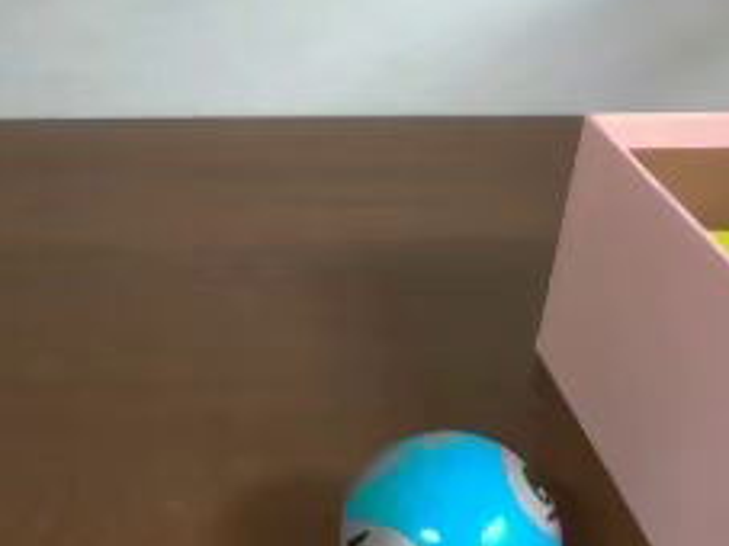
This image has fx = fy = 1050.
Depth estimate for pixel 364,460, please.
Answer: That's 36.9 centimeters.
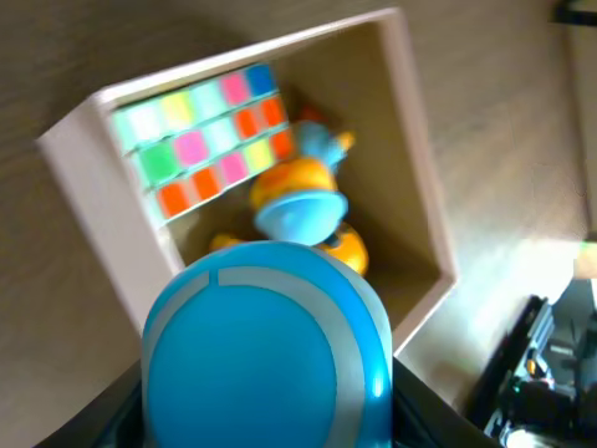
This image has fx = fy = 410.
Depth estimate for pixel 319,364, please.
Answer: That's 6.6 centimeters.
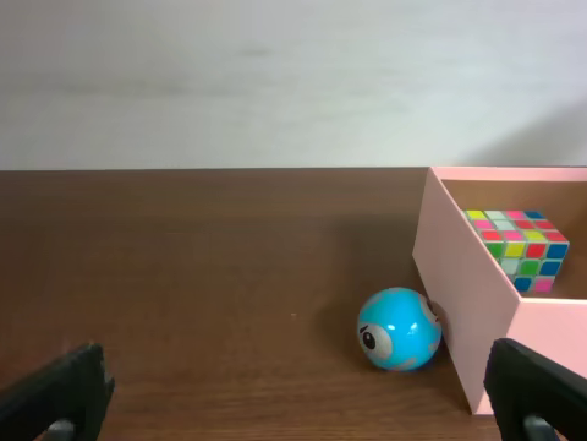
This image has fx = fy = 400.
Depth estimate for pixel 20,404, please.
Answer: That's 6.7 centimeters.
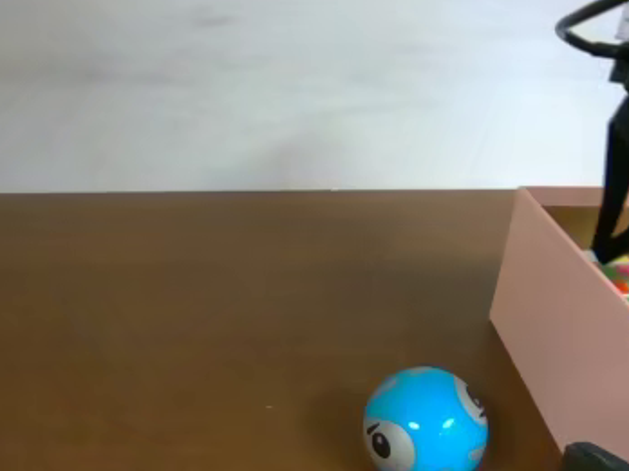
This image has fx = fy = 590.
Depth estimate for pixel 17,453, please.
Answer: That's 29.6 centimeters.
